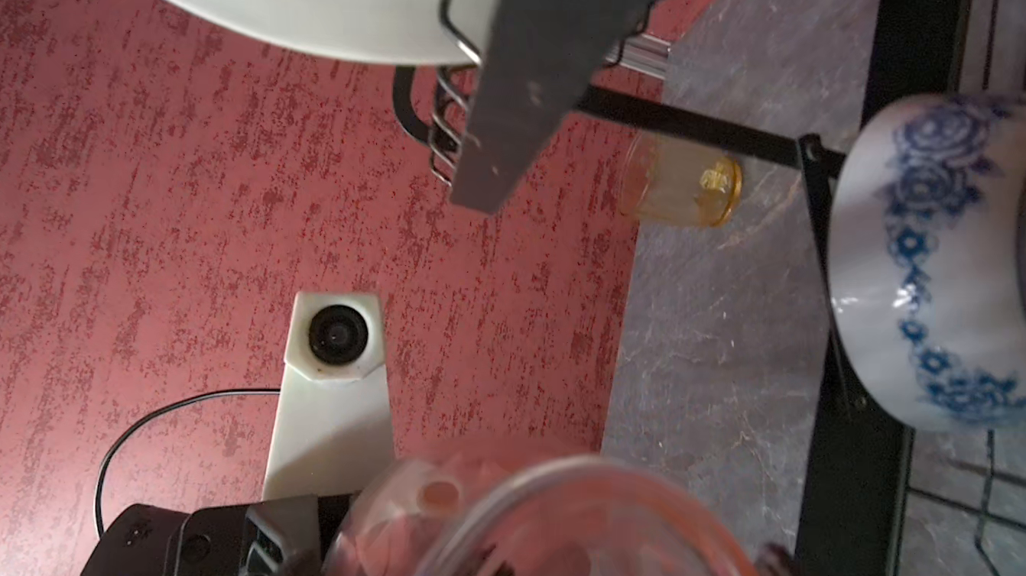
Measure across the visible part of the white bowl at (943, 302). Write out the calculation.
Real span ≈ 10.2 cm
Edge pixels: (932, 95), (967, 428)
Span in the image = sqrt((967 - 932)^2 + (428 - 95)^2) = 335 px
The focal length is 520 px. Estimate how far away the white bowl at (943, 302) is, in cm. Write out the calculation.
Depth = focal length * real span / span in the image = 520 * 10.2 / 335 = 15.8 cm
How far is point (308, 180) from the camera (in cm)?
66.7
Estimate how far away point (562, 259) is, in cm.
72.9
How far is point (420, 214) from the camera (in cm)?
69.3
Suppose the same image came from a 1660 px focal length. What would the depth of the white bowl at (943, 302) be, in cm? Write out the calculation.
Depth = focal length * real span / span in the image = 1660 * 10.2 / 335 = 50.5 cm
